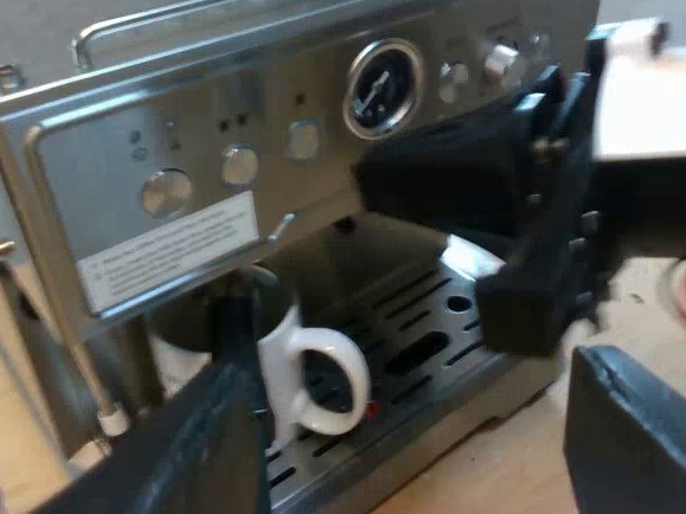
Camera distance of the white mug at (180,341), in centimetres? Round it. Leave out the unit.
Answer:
37
